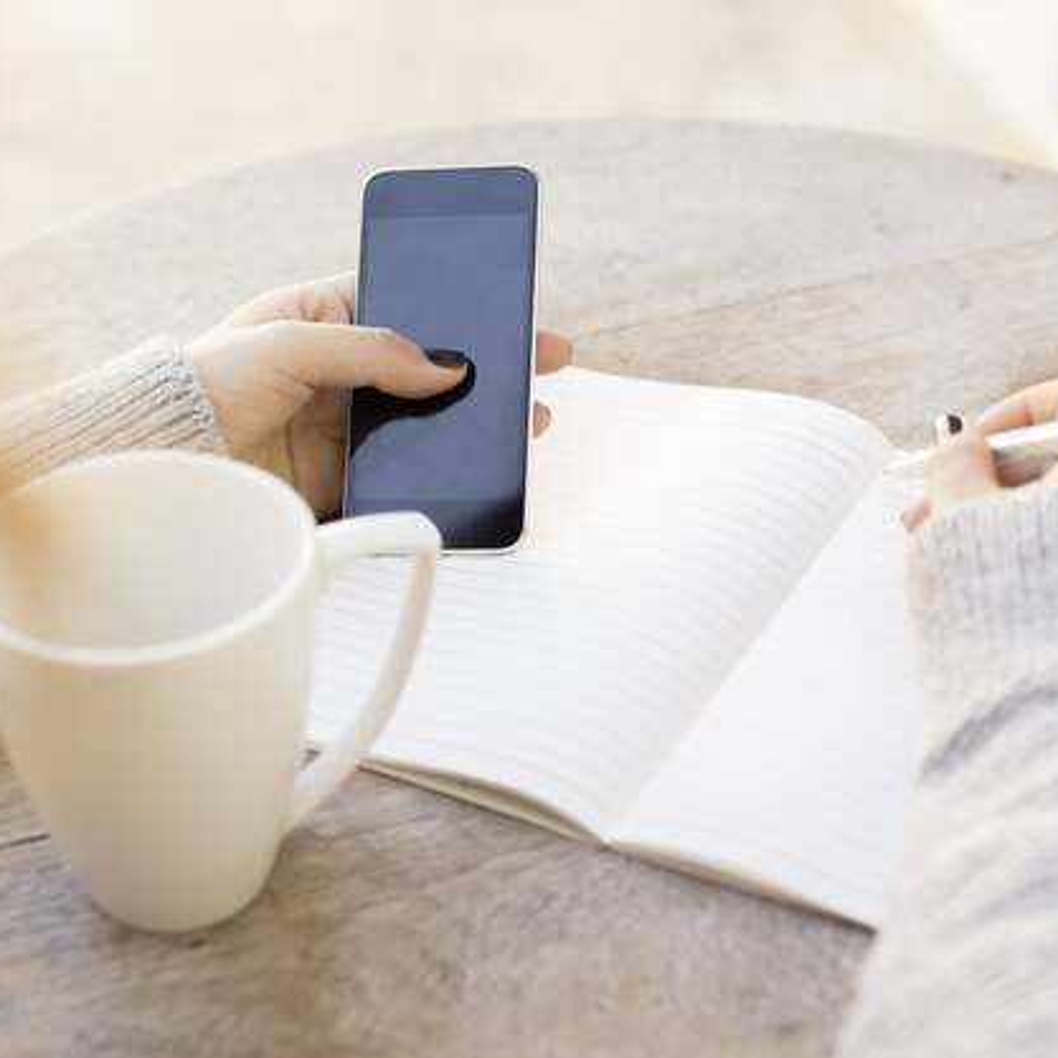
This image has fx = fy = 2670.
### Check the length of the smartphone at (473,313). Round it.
14 cm.

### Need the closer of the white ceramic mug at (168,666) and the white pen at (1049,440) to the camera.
The white ceramic mug.

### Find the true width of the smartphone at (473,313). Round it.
6 cm.

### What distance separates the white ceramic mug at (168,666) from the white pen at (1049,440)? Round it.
31 cm.

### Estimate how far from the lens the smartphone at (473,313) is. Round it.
97 cm.

